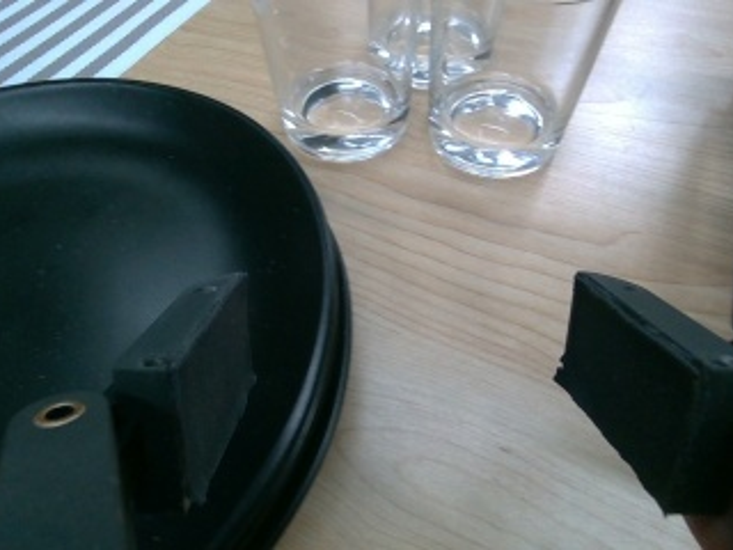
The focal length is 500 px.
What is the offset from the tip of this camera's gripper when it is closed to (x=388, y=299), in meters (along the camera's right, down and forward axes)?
(0.000, 0.003, 0.082)

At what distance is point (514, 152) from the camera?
0.718 ft

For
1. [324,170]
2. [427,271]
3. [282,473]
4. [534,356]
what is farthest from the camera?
[324,170]

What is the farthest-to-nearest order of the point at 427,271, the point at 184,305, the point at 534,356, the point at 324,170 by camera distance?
the point at 324,170 → the point at 427,271 → the point at 534,356 → the point at 184,305

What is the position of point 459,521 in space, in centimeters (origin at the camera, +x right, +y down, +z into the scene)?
(2.8, 7.4, 14.9)

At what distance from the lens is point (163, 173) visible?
0.202 m

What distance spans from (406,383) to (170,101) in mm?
143

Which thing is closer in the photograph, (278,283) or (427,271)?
(278,283)

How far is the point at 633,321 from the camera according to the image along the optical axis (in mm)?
81

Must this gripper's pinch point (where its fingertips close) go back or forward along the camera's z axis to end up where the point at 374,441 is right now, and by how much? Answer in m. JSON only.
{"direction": "forward", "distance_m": 0.051}

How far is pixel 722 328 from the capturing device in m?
0.183

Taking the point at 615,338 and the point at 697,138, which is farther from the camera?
the point at 697,138

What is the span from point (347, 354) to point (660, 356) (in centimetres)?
9.3

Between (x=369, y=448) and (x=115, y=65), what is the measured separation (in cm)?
27.0

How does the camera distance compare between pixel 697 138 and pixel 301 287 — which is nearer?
pixel 301 287

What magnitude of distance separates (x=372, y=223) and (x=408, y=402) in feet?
0.269

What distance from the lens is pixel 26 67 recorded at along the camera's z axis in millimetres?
294

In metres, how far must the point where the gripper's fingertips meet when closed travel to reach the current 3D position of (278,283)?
0.066

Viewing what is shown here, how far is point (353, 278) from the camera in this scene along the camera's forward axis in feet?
0.659

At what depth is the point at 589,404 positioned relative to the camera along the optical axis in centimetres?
9.3

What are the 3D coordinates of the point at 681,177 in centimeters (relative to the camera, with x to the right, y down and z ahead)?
(14.6, -4.5, 22.9)

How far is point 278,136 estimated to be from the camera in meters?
0.251

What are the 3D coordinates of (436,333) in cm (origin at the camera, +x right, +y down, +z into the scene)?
(2.6, 2.2, 18.6)

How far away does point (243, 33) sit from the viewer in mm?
311

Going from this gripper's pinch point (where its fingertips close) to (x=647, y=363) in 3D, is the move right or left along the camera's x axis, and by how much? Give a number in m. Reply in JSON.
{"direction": "right", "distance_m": 0.035}

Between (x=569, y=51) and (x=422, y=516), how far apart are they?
0.167 m

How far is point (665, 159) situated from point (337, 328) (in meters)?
0.188
